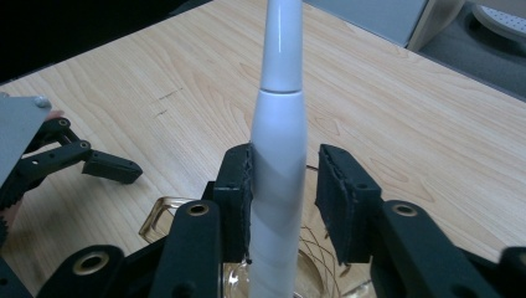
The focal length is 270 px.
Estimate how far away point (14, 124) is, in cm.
12.3
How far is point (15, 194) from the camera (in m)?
0.160
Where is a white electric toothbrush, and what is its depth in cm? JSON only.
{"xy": [278, 139], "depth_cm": 9.1}
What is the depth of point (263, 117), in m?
0.091
